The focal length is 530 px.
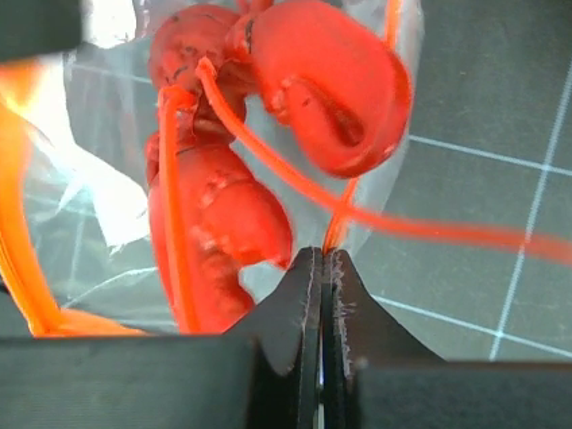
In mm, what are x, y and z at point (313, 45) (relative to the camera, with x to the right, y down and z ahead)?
(7, -41, 125)

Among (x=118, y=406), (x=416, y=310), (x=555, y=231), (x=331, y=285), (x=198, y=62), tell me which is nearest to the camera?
(x=118, y=406)

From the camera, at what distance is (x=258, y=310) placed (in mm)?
99

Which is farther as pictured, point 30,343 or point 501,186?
point 501,186

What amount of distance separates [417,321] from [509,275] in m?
0.07

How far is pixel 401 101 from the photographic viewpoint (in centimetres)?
11.0

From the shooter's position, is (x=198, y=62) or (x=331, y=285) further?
(x=198, y=62)

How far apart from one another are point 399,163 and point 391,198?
0.081 feet

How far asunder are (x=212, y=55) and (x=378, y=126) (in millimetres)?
60

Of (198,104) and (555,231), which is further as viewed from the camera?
(555,231)

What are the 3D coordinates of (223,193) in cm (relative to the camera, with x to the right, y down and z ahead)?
(-1.6, -0.6, 13.9)

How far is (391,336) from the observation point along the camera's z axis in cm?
8.5

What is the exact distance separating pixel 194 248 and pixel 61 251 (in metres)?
0.32

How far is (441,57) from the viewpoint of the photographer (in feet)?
1.05

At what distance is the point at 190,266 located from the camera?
0.457 feet

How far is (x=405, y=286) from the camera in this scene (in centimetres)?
34.4

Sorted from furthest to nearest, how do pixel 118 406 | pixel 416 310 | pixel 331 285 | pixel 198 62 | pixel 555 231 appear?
pixel 416 310, pixel 555 231, pixel 198 62, pixel 331 285, pixel 118 406

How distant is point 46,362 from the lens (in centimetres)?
3.5

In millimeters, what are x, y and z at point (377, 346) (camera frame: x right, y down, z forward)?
(14, 20, 81)

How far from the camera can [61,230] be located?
42.1 cm

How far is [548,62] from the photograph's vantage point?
11.82 inches

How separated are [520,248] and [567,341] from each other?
0.211ft

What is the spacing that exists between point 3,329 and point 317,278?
42.1cm
